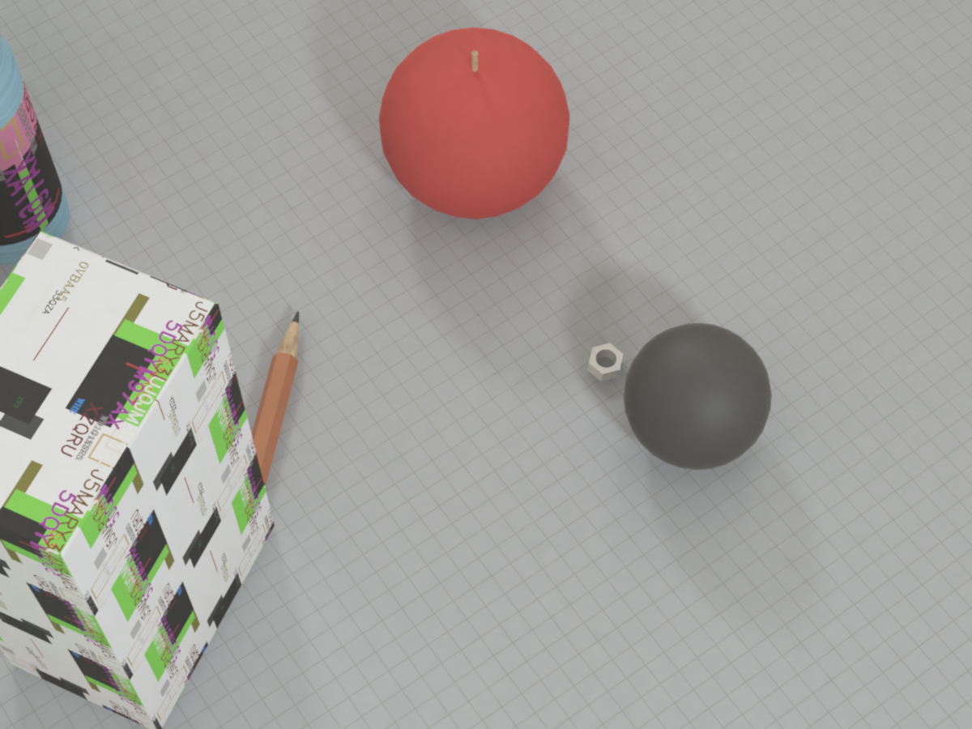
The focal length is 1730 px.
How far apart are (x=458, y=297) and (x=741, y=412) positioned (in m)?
0.140

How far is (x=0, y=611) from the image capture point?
0.578 m

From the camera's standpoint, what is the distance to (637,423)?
0.659 m

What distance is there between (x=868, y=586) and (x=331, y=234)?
265 millimetres

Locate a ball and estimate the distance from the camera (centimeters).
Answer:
(697, 396), 64.2 centimeters

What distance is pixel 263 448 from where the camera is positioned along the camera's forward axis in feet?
2.226

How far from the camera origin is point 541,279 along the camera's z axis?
0.728 meters

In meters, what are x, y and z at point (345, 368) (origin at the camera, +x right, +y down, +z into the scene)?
(-0.057, 0.001, 0.707)

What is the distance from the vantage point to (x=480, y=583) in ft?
2.176

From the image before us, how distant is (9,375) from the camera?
0.511 m

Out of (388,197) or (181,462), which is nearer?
(181,462)

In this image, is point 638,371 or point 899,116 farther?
point 899,116

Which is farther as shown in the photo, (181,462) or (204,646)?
(204,646)

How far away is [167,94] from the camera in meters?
0.773

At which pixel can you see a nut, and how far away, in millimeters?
[607,353], 707 millimeters

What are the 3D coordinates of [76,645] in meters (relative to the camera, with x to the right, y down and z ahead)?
(-0.135, 0.092, 0.570)

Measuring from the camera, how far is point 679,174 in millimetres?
754

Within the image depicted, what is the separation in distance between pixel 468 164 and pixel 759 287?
136mm

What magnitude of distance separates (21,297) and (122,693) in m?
0.157
